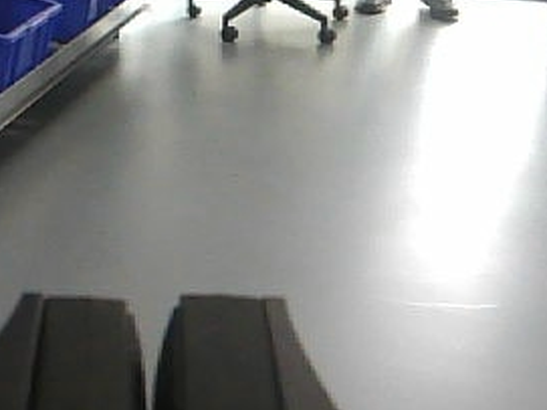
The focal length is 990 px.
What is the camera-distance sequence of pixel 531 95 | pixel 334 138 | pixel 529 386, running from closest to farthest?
pixel 529 386 < pixel 334 138 < pixel 531 95

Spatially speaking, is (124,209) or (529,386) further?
(124,209)

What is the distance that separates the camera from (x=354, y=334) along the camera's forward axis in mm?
1868

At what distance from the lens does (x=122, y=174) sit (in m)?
2.437

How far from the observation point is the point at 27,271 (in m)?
1.968

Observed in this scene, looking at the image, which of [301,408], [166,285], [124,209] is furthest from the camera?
[124,209]

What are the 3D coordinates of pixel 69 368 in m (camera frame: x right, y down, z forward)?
(-0.021, 0.017, 0.104)

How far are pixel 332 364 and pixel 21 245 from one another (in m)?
0.719

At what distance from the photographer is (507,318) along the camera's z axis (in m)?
1.967

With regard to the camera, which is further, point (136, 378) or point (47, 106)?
point (47, 106)

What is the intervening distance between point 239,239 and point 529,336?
609 millimetres

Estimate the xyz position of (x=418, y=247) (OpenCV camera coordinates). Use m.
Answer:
(0.306, 0.088, 2.207)

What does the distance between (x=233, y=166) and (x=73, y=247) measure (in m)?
0.594

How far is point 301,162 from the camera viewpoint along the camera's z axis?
2581mm

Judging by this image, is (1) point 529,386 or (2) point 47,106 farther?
(2) point 47,106

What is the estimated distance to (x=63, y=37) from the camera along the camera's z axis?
2660 mm

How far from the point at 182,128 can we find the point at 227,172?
325mm

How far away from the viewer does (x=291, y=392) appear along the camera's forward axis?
10.3 cm

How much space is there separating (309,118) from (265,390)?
279.9 cm

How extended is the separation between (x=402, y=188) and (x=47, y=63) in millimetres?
937

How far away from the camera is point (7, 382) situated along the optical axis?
9.9 cm

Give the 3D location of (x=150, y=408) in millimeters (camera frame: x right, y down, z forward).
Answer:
(-13, 22, 108)

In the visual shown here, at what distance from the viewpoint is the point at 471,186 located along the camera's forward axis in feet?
8.255
